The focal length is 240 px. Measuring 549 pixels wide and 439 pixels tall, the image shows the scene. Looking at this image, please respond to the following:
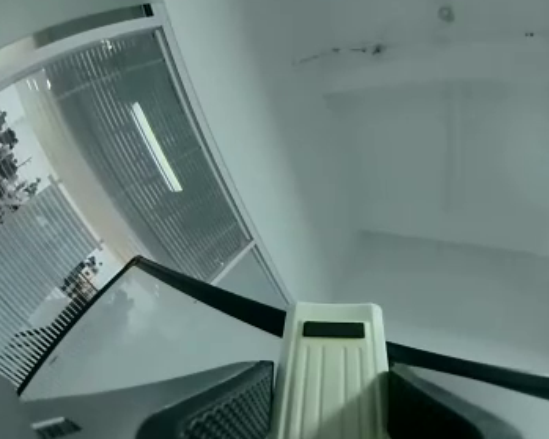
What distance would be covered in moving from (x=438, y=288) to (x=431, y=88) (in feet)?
5.56

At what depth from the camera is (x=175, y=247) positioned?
1182mm

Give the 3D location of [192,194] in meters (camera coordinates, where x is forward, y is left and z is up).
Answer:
(1.227, 0.414, 0.130)

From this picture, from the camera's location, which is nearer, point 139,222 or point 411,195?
point 139,222

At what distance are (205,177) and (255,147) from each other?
390 mm

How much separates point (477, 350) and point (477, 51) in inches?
87.57

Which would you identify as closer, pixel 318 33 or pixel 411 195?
pixel 318 33

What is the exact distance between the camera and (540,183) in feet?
3.75

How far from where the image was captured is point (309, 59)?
5.476ft

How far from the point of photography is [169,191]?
1.14 m

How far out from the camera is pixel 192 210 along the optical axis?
1.24m

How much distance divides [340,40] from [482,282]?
7.893ft

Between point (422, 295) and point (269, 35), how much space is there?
2.39m

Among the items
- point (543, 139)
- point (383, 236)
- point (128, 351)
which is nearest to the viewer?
point (128, 351)

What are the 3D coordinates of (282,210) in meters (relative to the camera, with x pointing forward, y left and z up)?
(1.683, -0.053, 0.067)

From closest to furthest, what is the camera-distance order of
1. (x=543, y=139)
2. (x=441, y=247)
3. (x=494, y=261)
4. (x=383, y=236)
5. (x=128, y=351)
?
(x=128, y=351) < (x=543, y=139) < (x=494, y=261) < (x=441, y=247) < (x=383, y=236)

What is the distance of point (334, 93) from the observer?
188.8 cm

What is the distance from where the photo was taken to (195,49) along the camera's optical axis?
111.9 centimetres

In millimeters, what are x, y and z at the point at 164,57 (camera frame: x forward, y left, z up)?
(1016, 540, 750)

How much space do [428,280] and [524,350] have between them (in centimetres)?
104.8

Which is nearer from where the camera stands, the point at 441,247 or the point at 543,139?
the point at 543,139

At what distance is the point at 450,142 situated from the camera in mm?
1514

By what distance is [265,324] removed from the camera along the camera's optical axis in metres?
0.17
